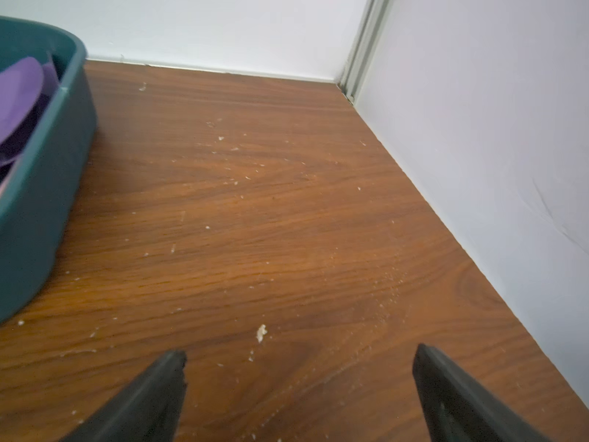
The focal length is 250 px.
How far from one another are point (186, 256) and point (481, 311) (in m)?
0.275

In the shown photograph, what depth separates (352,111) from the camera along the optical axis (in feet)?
1.479

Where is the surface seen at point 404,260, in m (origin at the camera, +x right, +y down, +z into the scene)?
(0.113, 0.038, 0.254)

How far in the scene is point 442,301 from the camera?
234 mm

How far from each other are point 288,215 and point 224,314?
0.110 metres

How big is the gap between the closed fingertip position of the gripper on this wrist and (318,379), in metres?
0.087

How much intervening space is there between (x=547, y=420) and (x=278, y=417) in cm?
20.9

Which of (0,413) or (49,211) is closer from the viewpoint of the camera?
(0,413)

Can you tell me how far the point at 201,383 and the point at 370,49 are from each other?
0.528m

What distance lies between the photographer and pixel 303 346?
0.177m

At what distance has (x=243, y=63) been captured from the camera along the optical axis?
422 mm

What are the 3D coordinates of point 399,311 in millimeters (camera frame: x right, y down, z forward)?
(92, 73, 215)

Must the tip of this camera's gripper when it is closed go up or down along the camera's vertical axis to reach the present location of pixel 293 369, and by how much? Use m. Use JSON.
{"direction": "down", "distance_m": 0.042}

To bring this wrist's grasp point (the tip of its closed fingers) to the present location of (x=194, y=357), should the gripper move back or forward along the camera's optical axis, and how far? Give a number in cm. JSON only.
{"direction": "forward", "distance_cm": 6.1}

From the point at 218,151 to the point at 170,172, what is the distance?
6.2 centimetres

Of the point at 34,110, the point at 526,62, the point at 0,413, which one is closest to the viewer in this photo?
the point at 0,413

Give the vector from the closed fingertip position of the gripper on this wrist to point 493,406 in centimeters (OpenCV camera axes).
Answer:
(5.2, -0.6, -3.0)

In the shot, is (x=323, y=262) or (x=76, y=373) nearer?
(x=76, y=373)

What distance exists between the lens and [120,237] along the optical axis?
0.191 metres

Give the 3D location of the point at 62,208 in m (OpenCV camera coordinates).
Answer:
(-0.170, -0.008, 0.180)

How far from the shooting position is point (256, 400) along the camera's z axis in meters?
0.150

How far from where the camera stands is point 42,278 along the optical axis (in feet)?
0.515

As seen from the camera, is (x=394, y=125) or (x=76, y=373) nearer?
(x=76, y=373)

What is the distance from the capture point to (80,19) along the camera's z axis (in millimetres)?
326

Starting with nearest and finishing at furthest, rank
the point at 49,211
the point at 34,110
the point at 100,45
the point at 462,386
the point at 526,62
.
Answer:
the point at 462,386 < the point at 49,211 < the point at 34,110 < the point at 526,62 < the point at 100,45

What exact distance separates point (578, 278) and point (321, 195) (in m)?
0.262

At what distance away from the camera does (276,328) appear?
180 millimetres
